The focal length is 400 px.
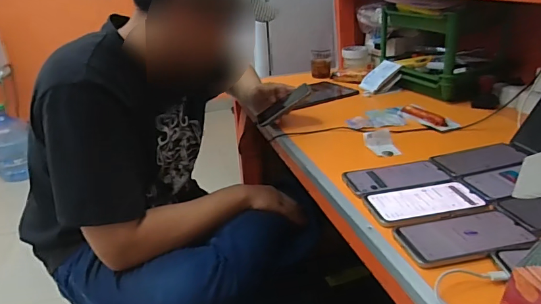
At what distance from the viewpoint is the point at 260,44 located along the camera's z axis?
1492 millimetres

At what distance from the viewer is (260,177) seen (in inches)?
55.09

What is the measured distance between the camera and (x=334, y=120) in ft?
3.091

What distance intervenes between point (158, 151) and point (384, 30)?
741mm

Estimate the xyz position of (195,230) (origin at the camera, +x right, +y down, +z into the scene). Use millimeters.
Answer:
(-145, 153, 786)

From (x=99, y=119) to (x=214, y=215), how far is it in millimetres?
287

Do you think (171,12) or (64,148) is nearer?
(64,148)

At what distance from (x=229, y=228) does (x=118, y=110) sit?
1.009 feet

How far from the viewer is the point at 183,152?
3.246 ft

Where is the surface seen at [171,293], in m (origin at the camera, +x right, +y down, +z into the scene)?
(-0.163, 0.233, 0.665)

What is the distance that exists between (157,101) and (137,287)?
0.372m

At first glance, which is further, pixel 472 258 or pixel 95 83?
pixel 95 83

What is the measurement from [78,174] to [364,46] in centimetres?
101.6

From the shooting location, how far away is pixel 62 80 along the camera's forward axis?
2.181ft

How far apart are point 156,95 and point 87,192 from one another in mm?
250

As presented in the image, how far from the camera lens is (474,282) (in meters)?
0.496

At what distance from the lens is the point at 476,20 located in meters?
1.199

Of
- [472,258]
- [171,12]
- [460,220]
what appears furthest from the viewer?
[171,12]

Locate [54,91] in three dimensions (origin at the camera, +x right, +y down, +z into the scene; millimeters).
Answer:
(-354, -99, 663)

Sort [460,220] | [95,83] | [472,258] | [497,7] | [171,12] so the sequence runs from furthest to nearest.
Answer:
[497,7], [171,12], [95,83], [460,220], [472,258]

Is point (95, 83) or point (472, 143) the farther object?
point (472, 143)

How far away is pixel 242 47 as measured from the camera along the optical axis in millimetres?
903

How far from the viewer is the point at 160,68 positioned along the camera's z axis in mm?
837
